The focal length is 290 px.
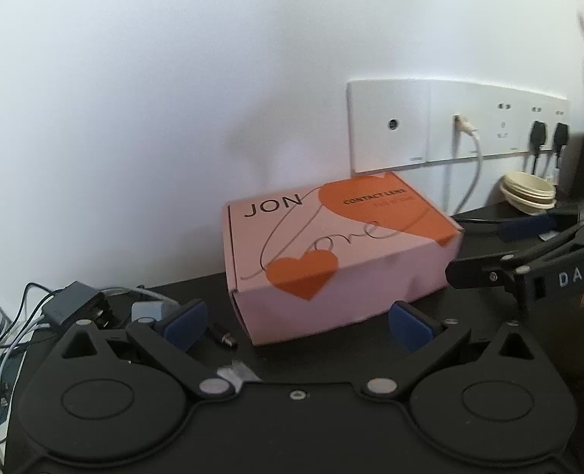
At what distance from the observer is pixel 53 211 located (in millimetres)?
220

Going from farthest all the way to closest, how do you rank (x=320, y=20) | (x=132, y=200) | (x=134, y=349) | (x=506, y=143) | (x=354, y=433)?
(x=506, y=143), (x=132, y=200), (x=320, y=20), (x=134, y=349), (x=354, y=433)

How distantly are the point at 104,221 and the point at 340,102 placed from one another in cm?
25.1

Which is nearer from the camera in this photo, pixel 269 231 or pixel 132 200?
pixel 269 231

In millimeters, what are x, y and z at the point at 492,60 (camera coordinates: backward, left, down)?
(-222, -230, -204)

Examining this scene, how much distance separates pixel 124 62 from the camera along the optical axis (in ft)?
0.565

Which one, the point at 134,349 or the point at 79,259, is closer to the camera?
the point at 134,349

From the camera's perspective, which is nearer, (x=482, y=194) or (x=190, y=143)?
(x=190, y=143)

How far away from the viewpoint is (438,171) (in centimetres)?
28.5

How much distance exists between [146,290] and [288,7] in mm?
285

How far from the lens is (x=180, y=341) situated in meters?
0.103

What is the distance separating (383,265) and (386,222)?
0.128 ft

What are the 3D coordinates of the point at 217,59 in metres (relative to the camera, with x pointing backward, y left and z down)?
(-0.192, 0.060, -0.141)

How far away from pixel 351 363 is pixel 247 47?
252 mm

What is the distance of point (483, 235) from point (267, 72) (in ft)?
0.903

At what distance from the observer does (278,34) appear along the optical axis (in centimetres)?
18.9

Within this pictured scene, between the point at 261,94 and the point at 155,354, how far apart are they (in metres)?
0.210

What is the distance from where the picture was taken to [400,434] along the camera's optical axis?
0.138ft

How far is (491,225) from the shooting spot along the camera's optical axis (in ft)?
0.921

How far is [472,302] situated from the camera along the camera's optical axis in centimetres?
20.4

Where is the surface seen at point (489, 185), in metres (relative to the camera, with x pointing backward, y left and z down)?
(-0.310, -0.262, -0.068)

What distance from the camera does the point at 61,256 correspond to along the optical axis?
0.246m

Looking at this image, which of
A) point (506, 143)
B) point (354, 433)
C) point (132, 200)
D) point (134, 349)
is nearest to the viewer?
point (354, 433)
